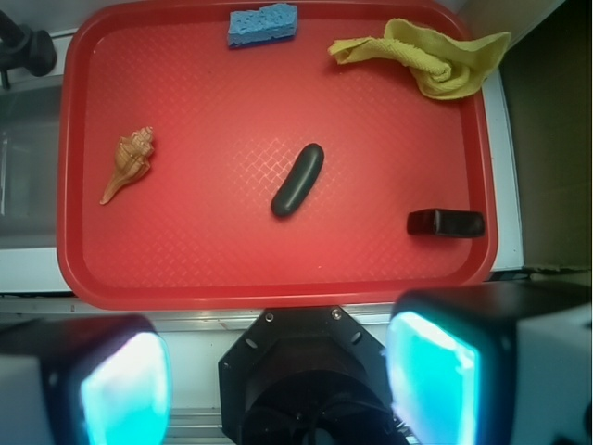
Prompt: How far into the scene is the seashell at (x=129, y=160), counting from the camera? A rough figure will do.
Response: roughly 27 centimetres

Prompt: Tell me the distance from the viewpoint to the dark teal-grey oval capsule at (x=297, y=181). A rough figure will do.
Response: roughly 27 centimetres

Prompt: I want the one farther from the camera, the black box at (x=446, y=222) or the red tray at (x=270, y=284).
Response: the red tray

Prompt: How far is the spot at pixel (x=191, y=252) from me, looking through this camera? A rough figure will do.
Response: roughly 28 centimetres

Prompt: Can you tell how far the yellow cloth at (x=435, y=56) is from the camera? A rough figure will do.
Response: roughly 27 centimetres

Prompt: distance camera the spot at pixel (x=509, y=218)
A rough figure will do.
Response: roughly 29 centimetres

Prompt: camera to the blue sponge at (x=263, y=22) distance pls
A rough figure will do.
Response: roughly 28 centimetres

